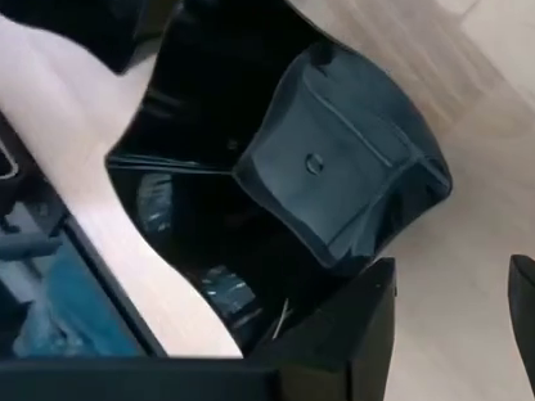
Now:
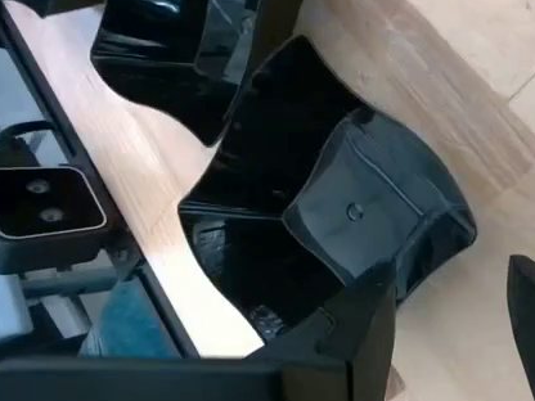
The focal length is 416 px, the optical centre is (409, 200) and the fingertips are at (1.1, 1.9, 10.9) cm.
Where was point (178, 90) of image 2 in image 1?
[80, 12]
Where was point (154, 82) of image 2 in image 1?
[50, 3]
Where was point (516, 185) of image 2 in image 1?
[467, 117]
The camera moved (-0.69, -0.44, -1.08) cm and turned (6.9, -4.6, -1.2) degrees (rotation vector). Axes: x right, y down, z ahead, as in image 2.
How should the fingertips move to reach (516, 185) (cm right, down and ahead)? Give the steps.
Match in image 1: (467, 117)
Lens distortion: small
Corrected for the turn = (467, 117) rotated by (-6.9, 4.6, 1.2) degrees = (502, 169)
Disparity in y = 169 − 185 = -16 px
Pixels from centre = 169 − 200 = -31 px
Depth = (focal length × move down − pixels from centre × move ahead) / disparity = (416 × (-0.44) − (-31) × (-1.08)) / (-16) = (-183.04 − 33.48) / (-16) = -216.52 / (-16) = 13.5 cm
Right of the camera = (x − centre x) × depth / focal length = (516 − 409) × 13.5 / 416 = 3.5 cm
Down from the camera = (y − centre y) × depth / focal length = (185 − 200) × 13.5 / 416 = -0.5 cm
From the fingertips = (right, down, depth) − fingertips = (3.5, -0.5, 13.5) − (1.1, 1.9, 10.9) = (2.4, -2.4, 2.6) cm
Between the fingers? no
